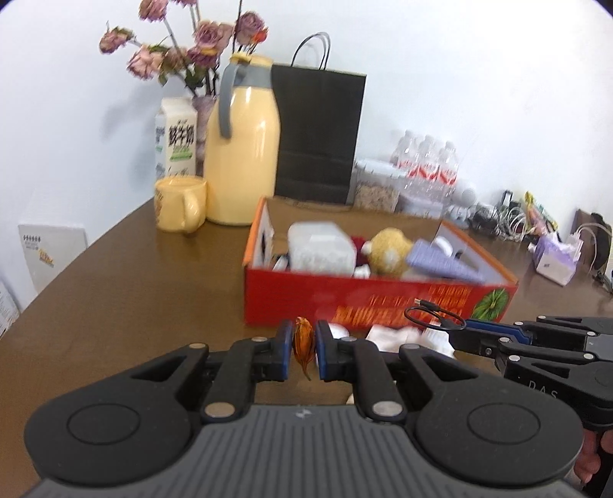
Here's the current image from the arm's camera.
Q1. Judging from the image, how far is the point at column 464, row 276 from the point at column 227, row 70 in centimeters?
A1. 43.3

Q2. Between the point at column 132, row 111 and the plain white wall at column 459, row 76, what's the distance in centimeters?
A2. 91.9

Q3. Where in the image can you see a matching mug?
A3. column 179, row 208

